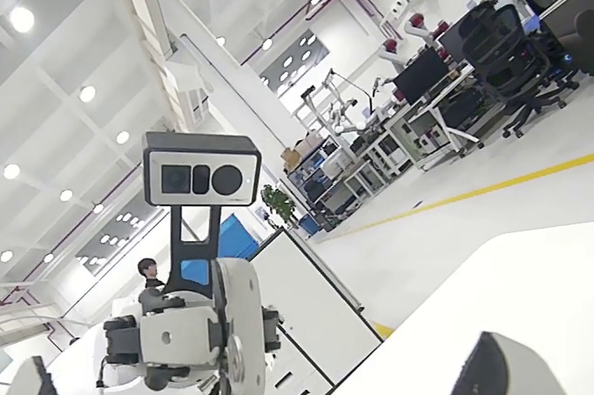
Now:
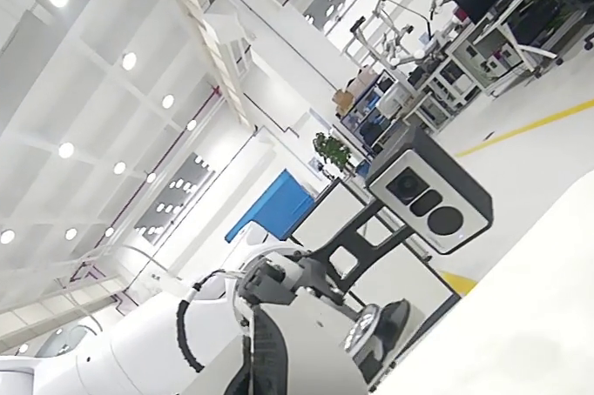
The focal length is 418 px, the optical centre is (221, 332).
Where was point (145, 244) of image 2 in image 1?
[86, 273]
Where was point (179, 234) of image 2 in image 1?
[123, 267]
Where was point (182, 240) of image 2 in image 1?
[125, 273]
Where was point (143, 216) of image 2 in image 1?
[86, 245]
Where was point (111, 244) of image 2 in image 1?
[49, 270]
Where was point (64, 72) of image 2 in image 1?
[18, 95]
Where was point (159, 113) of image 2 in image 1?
[113, 147]
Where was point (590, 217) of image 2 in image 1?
[495, 275]
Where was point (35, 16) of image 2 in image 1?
out of view
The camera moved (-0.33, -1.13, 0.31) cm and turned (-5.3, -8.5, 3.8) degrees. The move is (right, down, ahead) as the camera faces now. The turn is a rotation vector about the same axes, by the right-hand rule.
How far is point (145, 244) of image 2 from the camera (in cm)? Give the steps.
Match in image 1: (86, 273)
Lens distortion: small
Without the rotation = (86, 273) rotated by (5.3, 8.5, -3.8) degrees = (145, 243)
Disparity in y = 243 - 244 = -1 px, too small to triangulate
Depth by eye ≈ 633.5 cm
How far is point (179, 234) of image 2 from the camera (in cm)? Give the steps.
Match in image 1: (123, 267)
Lens distortion: small
Without the rotation = (123, 267) rotated by (5.3, 8.5, -3.8) degrees = (180, 233)
Disparity in x = 180 - 179 = 1 px, too small to triangulate
Depth by eye ≈ 594.3 cm
